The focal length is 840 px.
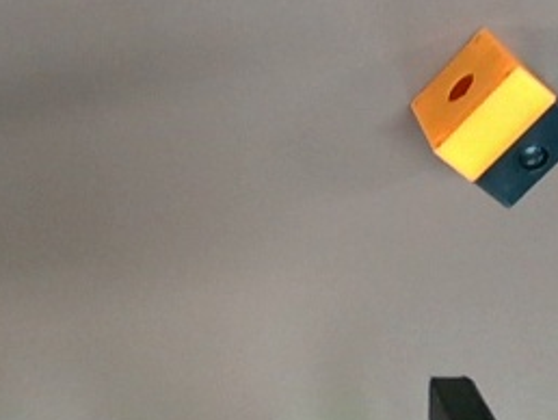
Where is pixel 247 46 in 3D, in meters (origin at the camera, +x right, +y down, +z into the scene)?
(-0.021, -0.108, 0.545)

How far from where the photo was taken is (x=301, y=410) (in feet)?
2.321

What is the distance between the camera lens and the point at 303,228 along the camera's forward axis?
2.033 feet

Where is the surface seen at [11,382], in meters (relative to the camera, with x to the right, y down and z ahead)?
(-0.211, 0.134, 0.674)

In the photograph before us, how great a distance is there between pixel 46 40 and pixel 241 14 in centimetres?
12.9

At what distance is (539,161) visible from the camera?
51.6cm

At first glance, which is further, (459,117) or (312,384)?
(312,384)

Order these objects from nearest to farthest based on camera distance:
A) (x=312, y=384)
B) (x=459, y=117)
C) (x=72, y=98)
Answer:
(x=459, y=117), (x=72, y=98), (x=312, y=384)

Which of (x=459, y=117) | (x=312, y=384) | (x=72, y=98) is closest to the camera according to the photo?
(x=459, y=117)

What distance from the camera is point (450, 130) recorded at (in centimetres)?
50.8

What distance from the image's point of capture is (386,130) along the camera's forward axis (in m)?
0.584

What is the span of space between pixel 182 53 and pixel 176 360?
0.836ft

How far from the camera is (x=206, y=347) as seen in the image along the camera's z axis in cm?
66.9

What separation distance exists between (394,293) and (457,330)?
0.206 feet

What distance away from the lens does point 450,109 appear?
0.523 metres

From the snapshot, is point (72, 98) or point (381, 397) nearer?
point (72, 98)

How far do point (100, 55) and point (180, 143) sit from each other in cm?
8.3

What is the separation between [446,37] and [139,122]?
214mm

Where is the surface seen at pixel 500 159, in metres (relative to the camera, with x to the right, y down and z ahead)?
(0.133, -0.032, 0.512)

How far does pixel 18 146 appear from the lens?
57.1cm

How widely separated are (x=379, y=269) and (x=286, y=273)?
7.0 cm

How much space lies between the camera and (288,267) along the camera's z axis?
0.636 metres
